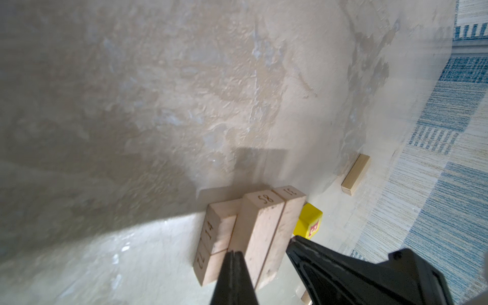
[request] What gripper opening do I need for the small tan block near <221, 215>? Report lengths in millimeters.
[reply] About 19 millimeters.
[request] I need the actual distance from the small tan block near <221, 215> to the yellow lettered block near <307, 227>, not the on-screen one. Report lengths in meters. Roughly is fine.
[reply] About 0.12 meters.
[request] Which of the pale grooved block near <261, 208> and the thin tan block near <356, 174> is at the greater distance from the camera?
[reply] The thin tan block.
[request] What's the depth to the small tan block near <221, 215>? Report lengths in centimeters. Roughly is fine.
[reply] About 10 centimeters.
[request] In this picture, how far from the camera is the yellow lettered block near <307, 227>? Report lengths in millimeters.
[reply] About 182 millimeters.
